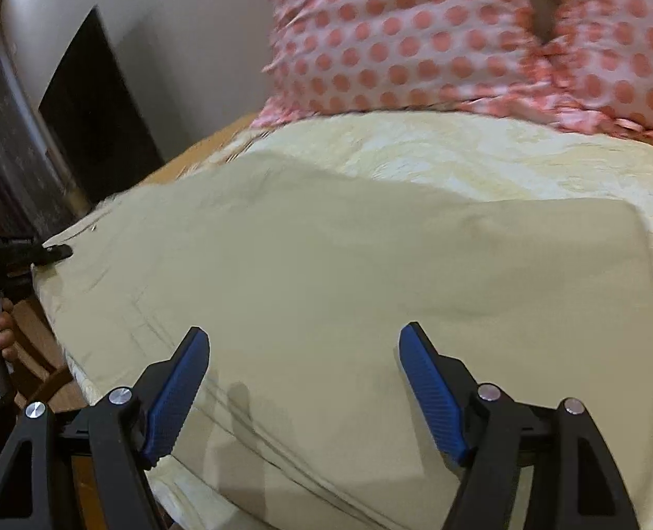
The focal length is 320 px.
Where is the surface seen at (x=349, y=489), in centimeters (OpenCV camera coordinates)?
(1.0, 8.4, 9.9)

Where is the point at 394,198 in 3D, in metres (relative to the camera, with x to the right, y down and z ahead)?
(0.051, -0.050, 0.235)

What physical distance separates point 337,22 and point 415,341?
1.524 feet

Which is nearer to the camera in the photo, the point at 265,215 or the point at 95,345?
the point at 95,345

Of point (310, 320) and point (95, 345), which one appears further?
point (95, 345)

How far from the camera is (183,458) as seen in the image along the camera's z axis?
120 mm

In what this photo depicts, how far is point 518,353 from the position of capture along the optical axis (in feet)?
0.401

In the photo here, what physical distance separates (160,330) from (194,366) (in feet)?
0.370

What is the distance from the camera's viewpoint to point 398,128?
0.344 m

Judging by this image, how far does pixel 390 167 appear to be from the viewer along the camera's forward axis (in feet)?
0.921

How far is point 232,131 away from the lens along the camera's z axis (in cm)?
59.1

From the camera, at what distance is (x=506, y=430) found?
0.062 meters

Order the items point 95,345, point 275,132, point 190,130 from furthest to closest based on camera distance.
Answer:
point 190,130
point 275,132
point 95,345

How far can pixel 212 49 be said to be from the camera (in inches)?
25.56

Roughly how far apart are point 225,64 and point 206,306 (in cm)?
73.0

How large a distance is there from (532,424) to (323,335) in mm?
112

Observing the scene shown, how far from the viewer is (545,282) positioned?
0.461 ft

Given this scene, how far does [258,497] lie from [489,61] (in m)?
0.459

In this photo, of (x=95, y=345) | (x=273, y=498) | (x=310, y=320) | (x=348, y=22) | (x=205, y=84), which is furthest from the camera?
(x=205, y=84)

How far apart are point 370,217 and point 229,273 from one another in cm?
10.7

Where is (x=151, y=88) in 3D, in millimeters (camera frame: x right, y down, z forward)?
(-577, -586, 837)

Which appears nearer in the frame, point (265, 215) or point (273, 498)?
point (273, 498)

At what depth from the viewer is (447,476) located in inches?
3.67
